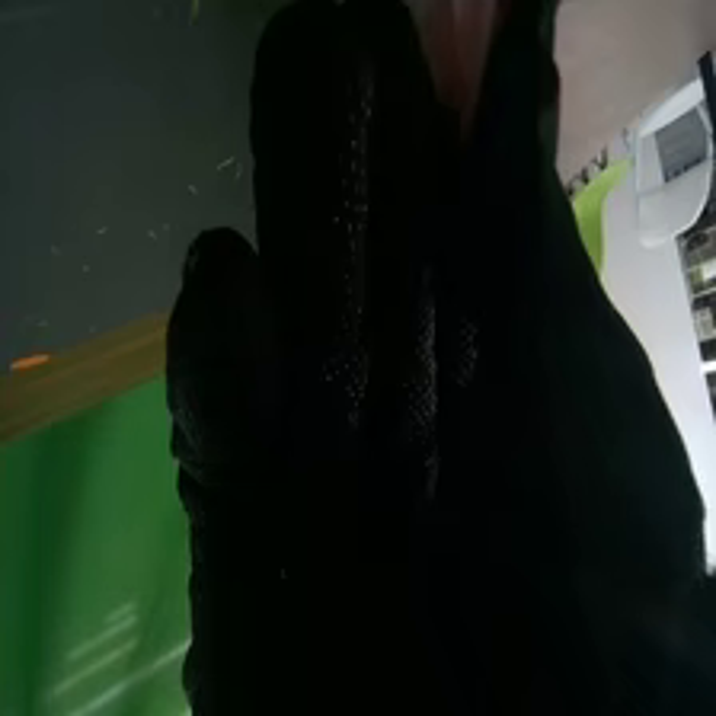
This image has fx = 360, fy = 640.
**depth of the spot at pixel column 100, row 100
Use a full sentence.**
In camera coordinates, the spot at pixel column 100, row 100 has a depth of 4.9 in.

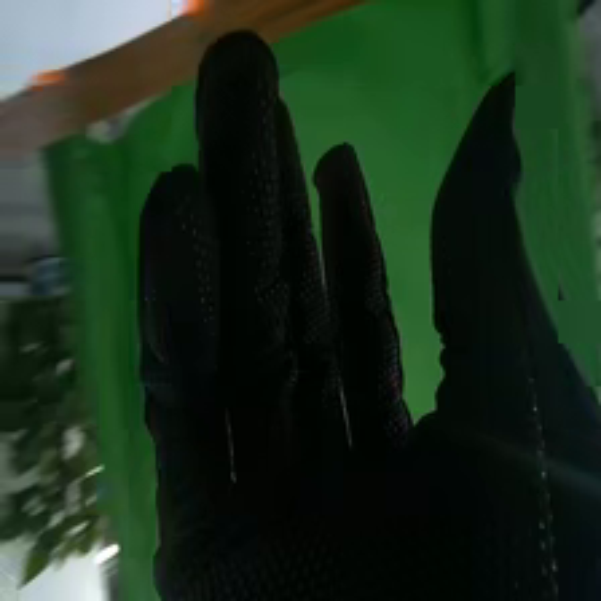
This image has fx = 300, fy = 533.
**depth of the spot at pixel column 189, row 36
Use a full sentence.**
In camera coordinates, the spot at pixel column 189, row 36 has a depth of 11.7 in.

